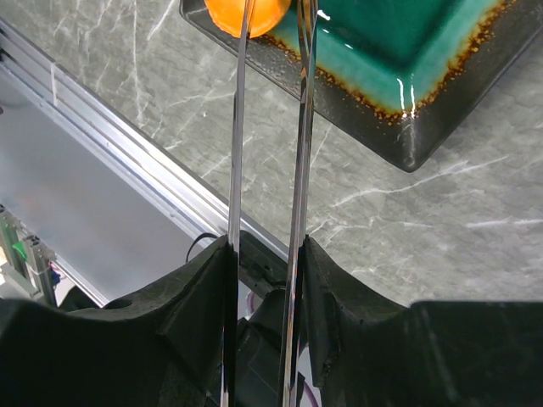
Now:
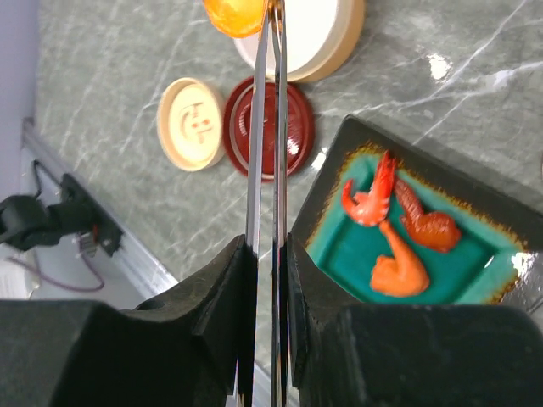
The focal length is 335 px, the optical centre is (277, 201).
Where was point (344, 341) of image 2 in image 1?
on the gripper
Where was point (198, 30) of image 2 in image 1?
out of view
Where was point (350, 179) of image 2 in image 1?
out of view
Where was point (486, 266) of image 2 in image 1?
out of view
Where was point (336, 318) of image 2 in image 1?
on the gripper
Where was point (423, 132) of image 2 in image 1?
out of view
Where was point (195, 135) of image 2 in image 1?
out of view
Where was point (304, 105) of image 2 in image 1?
out of view
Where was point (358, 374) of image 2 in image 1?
on the gripper
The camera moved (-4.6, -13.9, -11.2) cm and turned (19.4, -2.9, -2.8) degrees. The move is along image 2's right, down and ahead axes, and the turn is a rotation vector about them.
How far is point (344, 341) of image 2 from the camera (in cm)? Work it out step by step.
In image 1: it moves with the camera, so can't triangulate
Depth ≈ 3.1 cm
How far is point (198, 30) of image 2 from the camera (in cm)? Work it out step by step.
In image 1: out of view, so can't triangulate
Depth ≈ 41.2 cm
